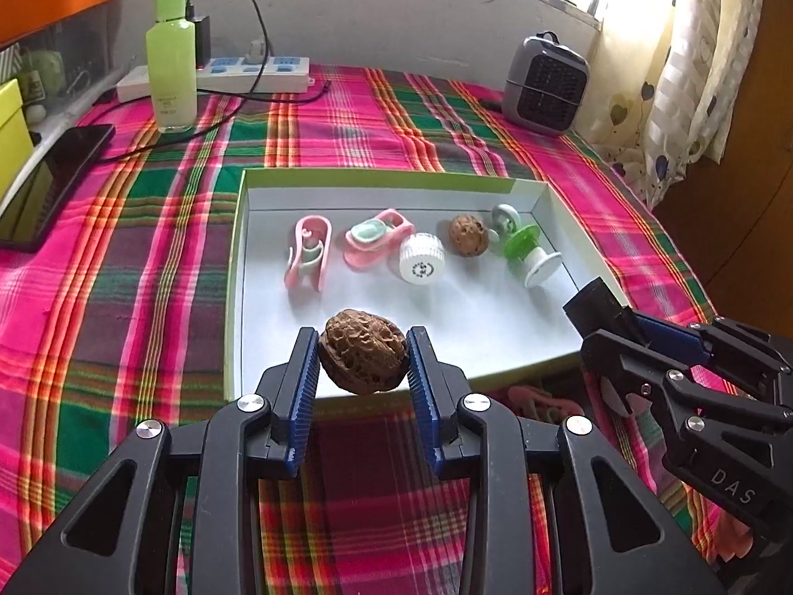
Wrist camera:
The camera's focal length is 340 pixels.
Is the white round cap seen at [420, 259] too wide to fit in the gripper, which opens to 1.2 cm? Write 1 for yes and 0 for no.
1
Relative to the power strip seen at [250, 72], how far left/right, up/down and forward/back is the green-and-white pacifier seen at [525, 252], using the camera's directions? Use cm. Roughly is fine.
24 right, 21 down, 14 back
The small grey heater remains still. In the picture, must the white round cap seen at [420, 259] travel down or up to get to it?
up
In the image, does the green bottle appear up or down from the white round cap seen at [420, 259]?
up
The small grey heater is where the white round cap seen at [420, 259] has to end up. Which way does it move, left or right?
right
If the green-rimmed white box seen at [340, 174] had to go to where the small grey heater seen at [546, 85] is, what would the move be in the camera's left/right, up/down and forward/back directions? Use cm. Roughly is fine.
26 right, 17 up, 15 forward
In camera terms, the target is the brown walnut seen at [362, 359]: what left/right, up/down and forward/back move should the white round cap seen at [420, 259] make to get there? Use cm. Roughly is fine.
3 left, 3 down, 9 back
